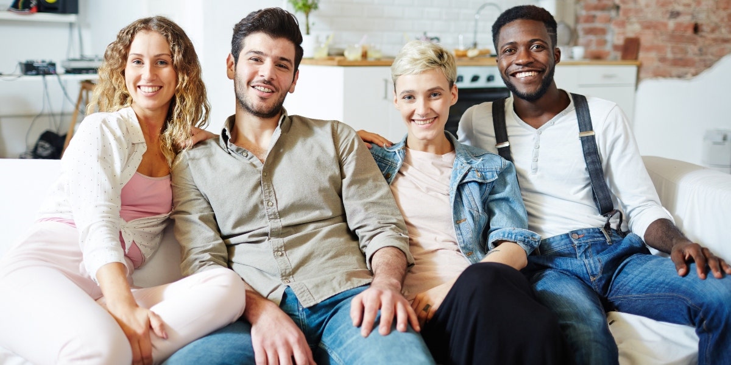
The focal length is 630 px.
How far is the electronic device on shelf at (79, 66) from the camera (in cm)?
414.5
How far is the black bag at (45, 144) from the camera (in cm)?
424.6
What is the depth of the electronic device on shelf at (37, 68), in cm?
406.6
